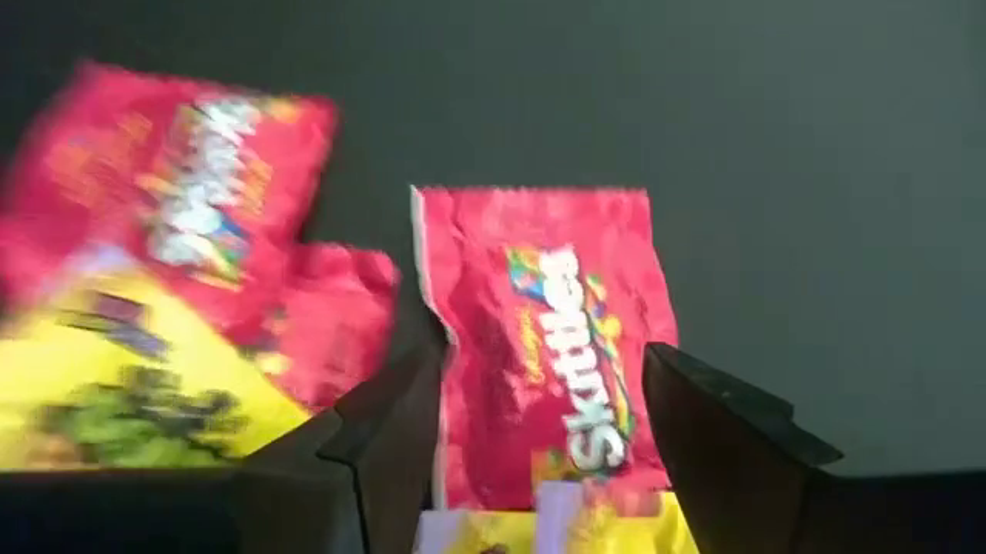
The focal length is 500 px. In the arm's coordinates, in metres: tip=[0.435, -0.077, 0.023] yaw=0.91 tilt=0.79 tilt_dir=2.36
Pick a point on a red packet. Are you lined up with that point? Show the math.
Red packet: at (563, 347)
Spot straight below the gripper: (532, 379)
Error right in the picture: about 0.009 m
Error up in the picture: about 0.010 m
Picture right, in the arm's axes = (cos(yaw), sin(yaw)) = (cos(0.91), sin(0.91)) = (0.614, 0.790)
Picture up, in the arm's axes = (-sin(yaw), cos(yaw)) = (-0.790, 0.614)
Move = error right * picture right + error up * picture up = 0.009 * (0.614, 0.790) + 0.010 * (-0.790, 0.614) = (-0.002, 0.013) m
Goal = tip + move = (0.435, -0.077) + (-0.002, 0.013) = (0.433, -0.064) m
Length of the move = sqrt((-0.002)^2 + 0.013^2) = 0.013 m
Lined up (within 0.02 m)? 0.013 < 0.02, so yes
